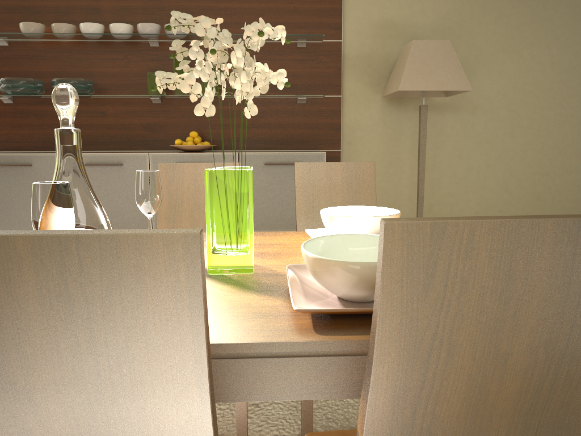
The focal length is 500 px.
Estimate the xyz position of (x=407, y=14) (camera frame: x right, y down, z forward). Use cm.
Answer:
(88, -153, 379)

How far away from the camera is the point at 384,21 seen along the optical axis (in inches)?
149

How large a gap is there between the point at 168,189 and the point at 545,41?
3.27m

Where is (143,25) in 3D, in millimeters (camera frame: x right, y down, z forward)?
(-1012, -1324, 3458)

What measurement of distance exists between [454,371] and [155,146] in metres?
3.49

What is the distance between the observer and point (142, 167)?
349cm

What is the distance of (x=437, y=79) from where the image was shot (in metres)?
3.35

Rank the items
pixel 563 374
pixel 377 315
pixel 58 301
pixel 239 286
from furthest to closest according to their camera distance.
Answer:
1. pixel 239 286
2. pixel 563 374
3. pixel 377 315
4. pixel 58 301

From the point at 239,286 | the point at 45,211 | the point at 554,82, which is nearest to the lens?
the point at 45,211

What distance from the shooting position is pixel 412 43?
133 inches

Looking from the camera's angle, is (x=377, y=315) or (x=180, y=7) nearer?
(x=377, y=315)

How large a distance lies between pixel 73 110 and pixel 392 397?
0.83 m

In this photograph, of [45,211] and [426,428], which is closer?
[426,428]

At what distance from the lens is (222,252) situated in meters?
1.18

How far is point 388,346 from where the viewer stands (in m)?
0.59

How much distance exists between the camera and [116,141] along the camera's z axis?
3.79 m

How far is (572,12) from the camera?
3.85 meters

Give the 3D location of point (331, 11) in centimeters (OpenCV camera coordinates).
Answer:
(30, -153, 372)

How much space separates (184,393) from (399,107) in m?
3.64

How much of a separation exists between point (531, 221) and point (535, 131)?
3.86 meters

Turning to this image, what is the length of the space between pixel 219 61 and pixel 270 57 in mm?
2778

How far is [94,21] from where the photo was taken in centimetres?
365

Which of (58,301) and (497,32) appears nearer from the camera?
(58,301)
